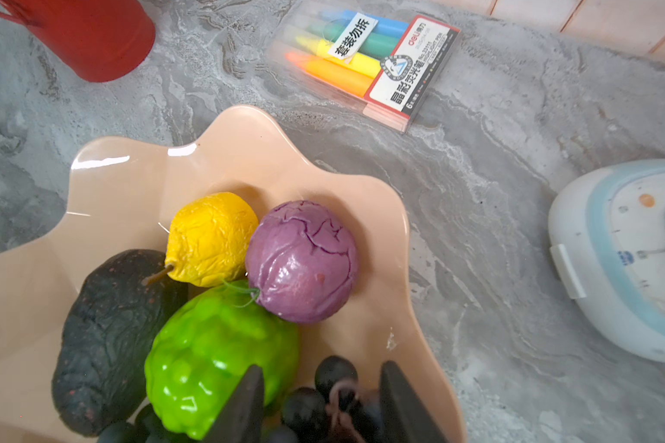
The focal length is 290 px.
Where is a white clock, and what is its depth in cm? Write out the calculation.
Position in the image: (660, 256)
Opposite edges: (650, 160), (650, 359)
Size in pixels = 359 - 160 = 199 px
Real size: about 10.2 cm
Depth = focal length * real size / size in pixels = 290 * 10.2 / 199 = 14.9 cm
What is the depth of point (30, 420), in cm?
15.9
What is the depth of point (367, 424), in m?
0.10
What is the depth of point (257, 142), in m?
0.18
